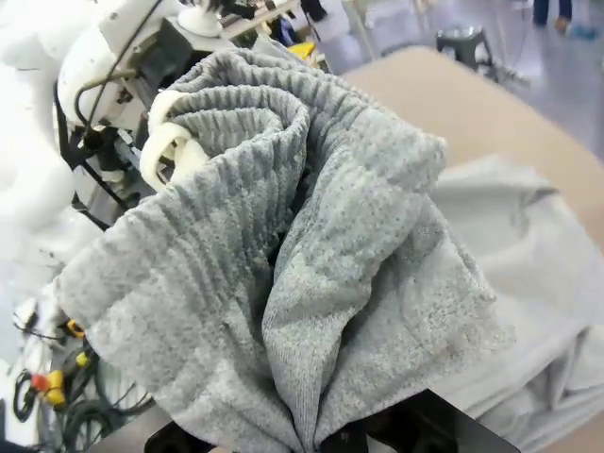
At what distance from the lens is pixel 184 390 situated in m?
0.07

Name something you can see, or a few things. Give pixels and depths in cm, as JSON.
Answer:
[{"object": "training pants", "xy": [311, 255], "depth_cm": 8.4}]

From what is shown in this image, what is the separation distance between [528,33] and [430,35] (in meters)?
0.95

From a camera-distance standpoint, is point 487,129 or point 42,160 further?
point 42,160

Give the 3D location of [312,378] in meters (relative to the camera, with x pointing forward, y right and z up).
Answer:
(0.079, 0.003, -0.035)

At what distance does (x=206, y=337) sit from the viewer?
80mm

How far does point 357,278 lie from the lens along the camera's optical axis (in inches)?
3.22

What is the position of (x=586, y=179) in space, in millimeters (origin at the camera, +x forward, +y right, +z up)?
(295, 330, 64)

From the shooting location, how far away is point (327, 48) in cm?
347.4

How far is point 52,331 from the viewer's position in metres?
0.75

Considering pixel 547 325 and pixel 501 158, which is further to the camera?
pixel 501 158

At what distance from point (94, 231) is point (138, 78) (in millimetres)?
500

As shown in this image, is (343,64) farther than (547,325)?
Yes

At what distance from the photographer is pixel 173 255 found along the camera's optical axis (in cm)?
7.7

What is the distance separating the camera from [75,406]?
566mm

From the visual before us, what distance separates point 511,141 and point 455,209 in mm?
145

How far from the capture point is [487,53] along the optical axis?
1.76m

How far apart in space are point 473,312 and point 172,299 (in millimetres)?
76
